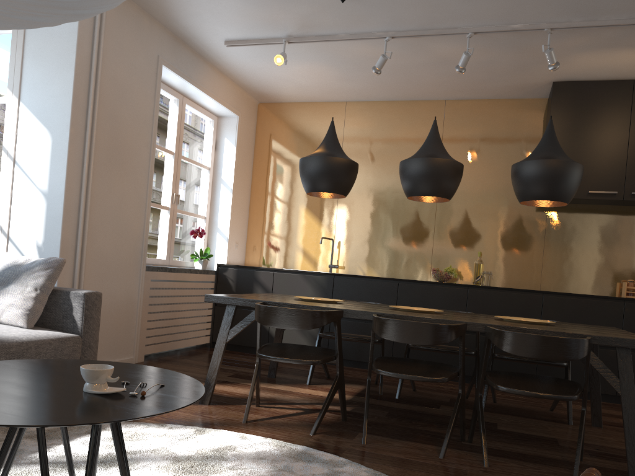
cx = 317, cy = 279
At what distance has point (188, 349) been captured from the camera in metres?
5.53

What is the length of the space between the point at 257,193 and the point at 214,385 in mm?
3375

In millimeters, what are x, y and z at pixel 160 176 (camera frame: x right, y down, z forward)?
(-14154, -9250, 49571)

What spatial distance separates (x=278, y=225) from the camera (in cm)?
625

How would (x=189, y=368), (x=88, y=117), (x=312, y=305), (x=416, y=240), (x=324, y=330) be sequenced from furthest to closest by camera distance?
1. (x=416, y=240)
2. (x=324, y=330)
3. (x=189, y=368)
4. (x=88, y=117)
5. (x=312, y=305)

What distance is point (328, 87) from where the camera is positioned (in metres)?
5.64

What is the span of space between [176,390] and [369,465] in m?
1.22

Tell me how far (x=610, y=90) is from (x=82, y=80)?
431 cm

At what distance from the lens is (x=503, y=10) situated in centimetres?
378

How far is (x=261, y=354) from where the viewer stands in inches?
121

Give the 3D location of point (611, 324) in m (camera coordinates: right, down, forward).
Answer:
(2.44, 0.38, 4.56)

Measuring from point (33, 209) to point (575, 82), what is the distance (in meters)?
4.58

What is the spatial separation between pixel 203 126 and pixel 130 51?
51.8 metres

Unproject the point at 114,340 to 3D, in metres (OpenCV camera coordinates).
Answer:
(-1.58, 0.48, 4.28)

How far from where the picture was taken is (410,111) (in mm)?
5815

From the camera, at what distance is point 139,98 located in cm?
432

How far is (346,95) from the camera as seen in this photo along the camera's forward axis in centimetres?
582

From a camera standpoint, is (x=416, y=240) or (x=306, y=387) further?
(x=416, y=240)

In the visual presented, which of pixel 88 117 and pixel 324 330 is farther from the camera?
pixel 324 330

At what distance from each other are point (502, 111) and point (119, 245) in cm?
391

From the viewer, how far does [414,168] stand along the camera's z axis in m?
3.42

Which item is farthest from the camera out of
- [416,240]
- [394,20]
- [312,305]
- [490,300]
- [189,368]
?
[416,240]

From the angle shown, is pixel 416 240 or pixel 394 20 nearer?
pixel 394 20
